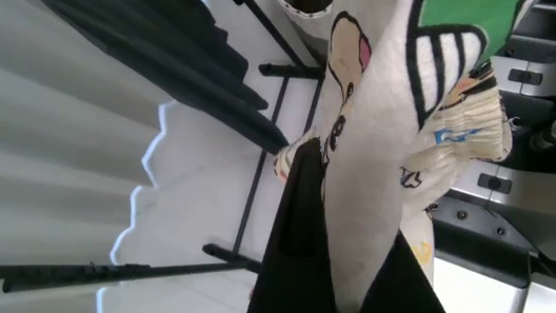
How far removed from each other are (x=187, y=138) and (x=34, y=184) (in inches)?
21.48

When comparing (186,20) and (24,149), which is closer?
(186,20)

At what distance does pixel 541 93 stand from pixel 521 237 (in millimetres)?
133

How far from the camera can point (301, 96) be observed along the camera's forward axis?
1268 mm

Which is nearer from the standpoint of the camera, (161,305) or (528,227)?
(528,227)

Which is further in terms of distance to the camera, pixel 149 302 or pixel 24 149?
pixel 149 302

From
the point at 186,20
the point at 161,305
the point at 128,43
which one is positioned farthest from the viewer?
the point at 161,305

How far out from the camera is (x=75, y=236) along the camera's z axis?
129.3cm

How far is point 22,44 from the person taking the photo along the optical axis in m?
1.020

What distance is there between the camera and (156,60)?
52.6 cm

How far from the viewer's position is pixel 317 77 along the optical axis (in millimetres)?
1253

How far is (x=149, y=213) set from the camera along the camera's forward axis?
1436 millimetres

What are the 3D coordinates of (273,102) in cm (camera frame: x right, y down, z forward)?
(-1.7, -20.4, 131.0)

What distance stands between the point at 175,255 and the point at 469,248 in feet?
4.001

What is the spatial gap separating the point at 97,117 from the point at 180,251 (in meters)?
0.581

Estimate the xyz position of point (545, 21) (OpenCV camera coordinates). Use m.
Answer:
(0.265, -0.134, 0.322)

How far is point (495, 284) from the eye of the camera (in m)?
0.267

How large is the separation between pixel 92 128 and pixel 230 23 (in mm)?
718

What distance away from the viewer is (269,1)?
965 mm

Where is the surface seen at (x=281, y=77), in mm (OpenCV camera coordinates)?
(15, -304, 1319)

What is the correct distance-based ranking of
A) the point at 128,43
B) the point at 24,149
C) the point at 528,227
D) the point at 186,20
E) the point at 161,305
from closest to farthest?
the point at 528,227
the point at 128,43
the point at 186,20
the point at 24,149
the point at 161,305

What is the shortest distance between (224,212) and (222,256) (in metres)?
0.161

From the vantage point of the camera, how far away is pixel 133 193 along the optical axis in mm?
1460
